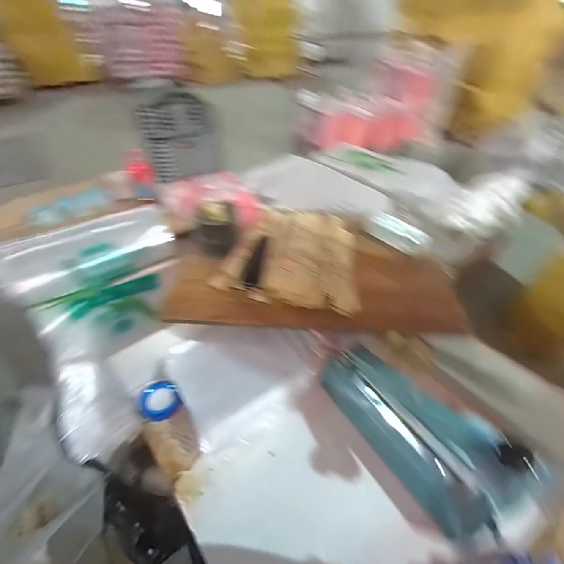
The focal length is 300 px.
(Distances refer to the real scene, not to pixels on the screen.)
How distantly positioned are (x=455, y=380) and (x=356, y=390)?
7.19 inches

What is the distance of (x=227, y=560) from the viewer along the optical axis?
413 mm

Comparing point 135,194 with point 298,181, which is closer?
point 135,194

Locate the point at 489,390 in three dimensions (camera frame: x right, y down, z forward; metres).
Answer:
(0.351, 0.184, 0.516)

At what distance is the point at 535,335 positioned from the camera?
1147 millimetres

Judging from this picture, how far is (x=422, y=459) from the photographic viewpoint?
0.457 m

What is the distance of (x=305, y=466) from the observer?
0.509 metres

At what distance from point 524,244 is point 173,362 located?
69.18 inches

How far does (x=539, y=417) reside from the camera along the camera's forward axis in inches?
18.52

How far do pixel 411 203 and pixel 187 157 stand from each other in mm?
1078

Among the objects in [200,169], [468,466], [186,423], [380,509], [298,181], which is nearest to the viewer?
[468,466]

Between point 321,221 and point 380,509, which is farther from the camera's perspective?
point 321,221

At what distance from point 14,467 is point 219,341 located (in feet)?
1.485

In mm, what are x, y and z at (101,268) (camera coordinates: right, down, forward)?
(-563, -43, 949)

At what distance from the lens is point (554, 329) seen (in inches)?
42.55

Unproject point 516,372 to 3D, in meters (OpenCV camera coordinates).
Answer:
(0.379, 0.146, 0.491)

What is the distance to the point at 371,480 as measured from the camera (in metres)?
0.484

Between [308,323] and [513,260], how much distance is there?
1.530m

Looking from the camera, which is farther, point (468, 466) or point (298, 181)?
point (298, 181)

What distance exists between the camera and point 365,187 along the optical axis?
1.569m

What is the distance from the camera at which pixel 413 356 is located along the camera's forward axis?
0.597 m

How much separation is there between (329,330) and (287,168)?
1.117 m

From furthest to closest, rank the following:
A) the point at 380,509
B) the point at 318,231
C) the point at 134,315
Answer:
the point at 134,315, the point at 318,231, the point at 380,509
